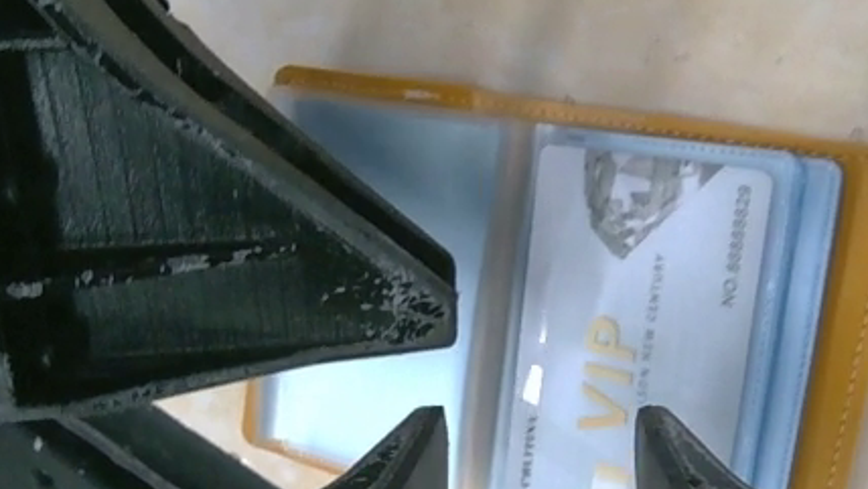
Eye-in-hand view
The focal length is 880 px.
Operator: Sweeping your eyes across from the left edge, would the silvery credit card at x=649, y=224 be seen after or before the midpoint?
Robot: after
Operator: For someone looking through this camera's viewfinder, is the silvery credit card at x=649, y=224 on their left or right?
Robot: right
